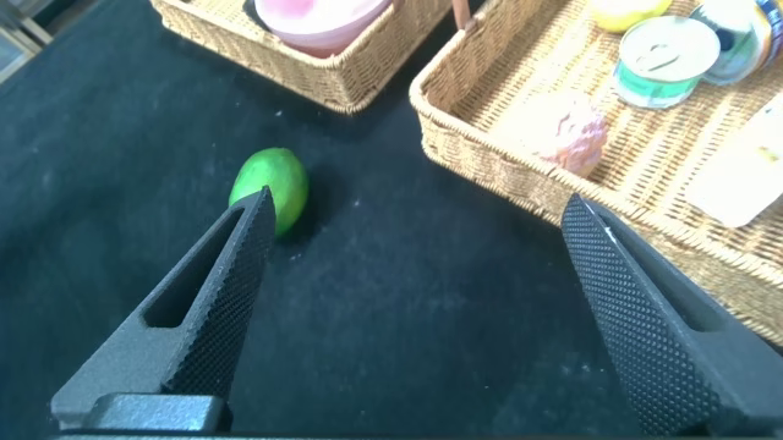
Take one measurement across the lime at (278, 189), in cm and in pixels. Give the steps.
True span ≈ 6.1 cm
Opposite edges: (242, 166), (302, 205)
Span in pixels = √((302 - 242)² + (205 - 166)²) = 72 px
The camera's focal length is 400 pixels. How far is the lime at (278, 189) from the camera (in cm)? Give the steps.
Depth = focal length · true span / span in pixels = 400 · 6.1 / 72 = 33.9 cm
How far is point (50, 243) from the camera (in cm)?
42.9
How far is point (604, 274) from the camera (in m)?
0.10
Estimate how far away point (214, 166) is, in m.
0.43
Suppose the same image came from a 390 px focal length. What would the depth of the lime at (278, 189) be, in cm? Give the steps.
Depth = focal length · true span / span in pixels = 390 · 6.1 / 72 = 33.0 cm
